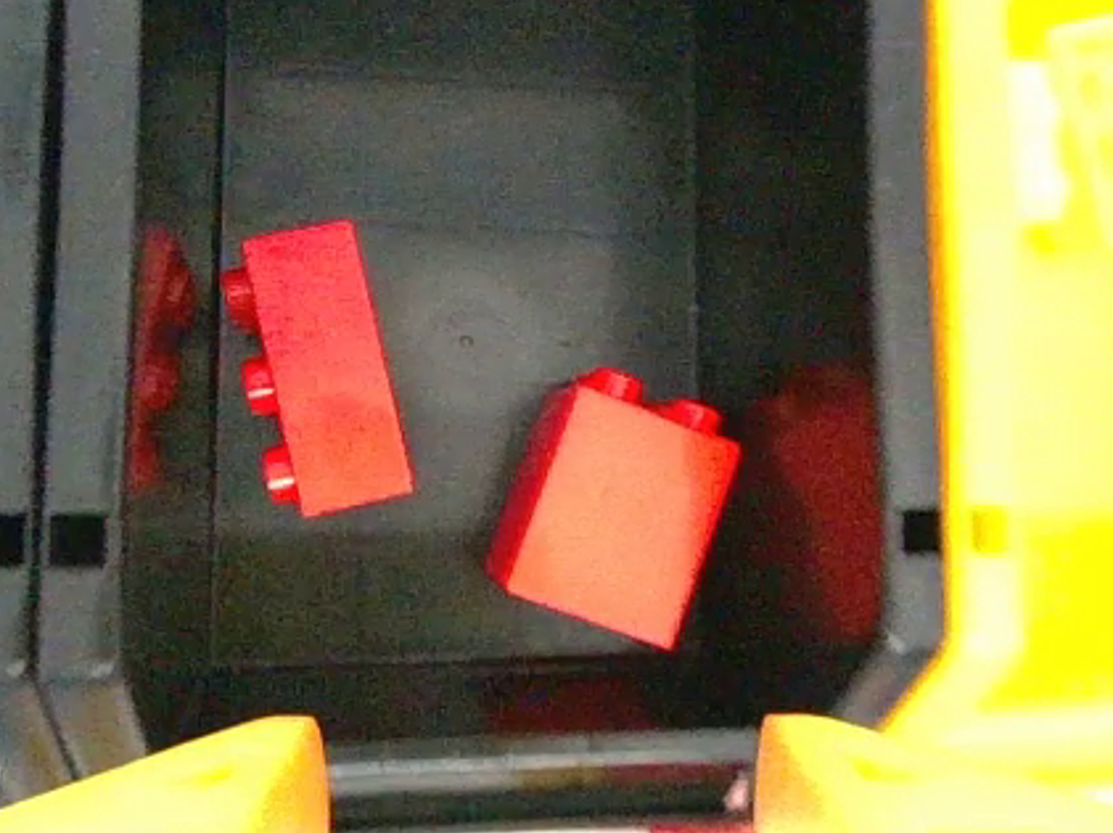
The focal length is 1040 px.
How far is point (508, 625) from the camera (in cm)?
21.1
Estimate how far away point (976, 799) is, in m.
0.072
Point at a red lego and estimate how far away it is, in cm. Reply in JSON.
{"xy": [619, 490], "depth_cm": 18.2}
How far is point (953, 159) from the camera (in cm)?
14.8
